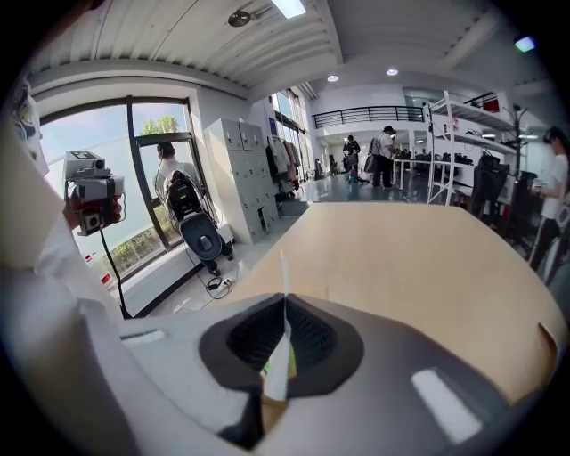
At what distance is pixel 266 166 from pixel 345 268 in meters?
2.319

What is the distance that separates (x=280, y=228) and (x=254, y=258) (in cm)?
87.1

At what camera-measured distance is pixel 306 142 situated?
5.089m

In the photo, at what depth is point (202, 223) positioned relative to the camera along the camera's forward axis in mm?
1269

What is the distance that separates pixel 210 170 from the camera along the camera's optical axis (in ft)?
5.805

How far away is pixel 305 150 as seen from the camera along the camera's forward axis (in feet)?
16.705

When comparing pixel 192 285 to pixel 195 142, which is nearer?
pixel 192 285

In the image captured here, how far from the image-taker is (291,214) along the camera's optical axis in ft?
9.807

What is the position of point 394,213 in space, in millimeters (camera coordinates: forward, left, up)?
(573, -546, 68)

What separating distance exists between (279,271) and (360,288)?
0.217m

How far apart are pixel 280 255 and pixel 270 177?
220.0 cm

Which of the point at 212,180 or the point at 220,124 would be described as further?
the point at 212,180

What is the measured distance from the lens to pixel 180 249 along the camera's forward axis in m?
1.488

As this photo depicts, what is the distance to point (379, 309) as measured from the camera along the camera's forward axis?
0.689ft

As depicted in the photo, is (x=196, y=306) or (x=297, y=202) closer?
(x=196, y=306)

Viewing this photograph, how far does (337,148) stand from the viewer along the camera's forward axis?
4.875 metres

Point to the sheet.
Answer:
(280, 356)

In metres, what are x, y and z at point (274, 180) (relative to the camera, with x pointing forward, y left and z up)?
(3.133, 0.299, 1.119)
